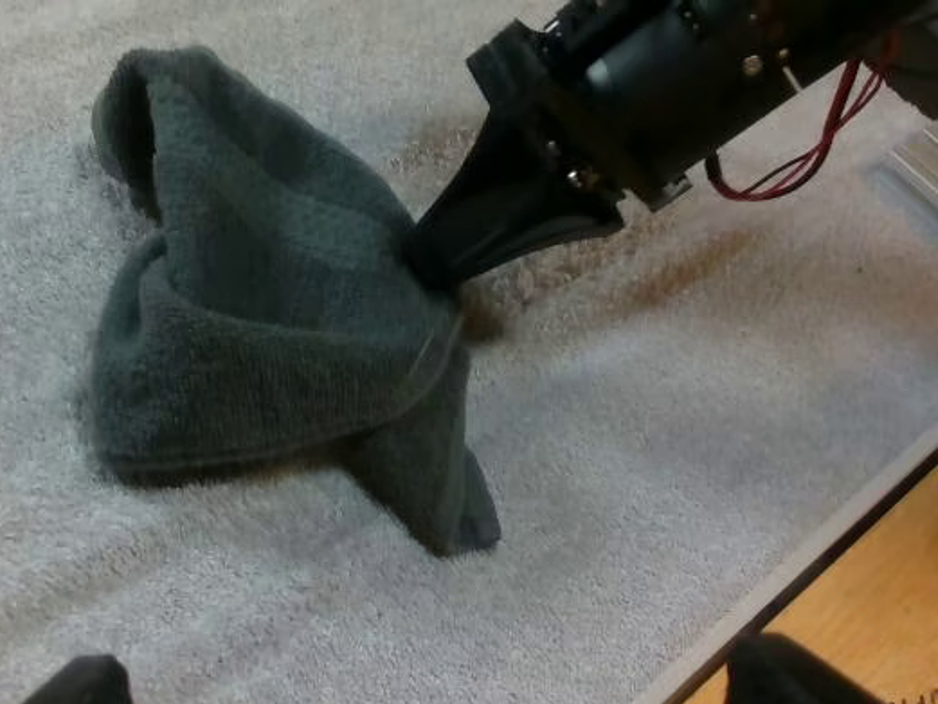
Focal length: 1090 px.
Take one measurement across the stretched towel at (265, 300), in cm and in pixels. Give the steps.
Physical size ≈ 12.4 cm
Opposite edges: (108, 297), (454, 304)
Apparent size = √((454 - 108)² + (304 - 297)²) = 346 px
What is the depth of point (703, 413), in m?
0.455
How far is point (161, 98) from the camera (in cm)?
38.0
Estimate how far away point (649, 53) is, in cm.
33.9
